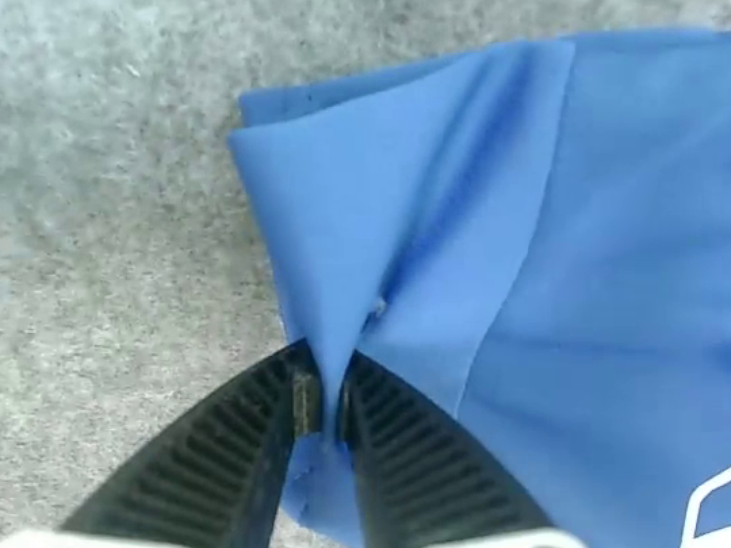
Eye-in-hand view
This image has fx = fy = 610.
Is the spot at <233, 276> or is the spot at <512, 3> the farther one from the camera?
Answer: The spot at <233, 276>, it's more distant.
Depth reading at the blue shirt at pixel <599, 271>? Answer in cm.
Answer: Depth: 14.7 centimetres.
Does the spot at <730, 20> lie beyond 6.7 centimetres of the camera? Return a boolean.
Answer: true
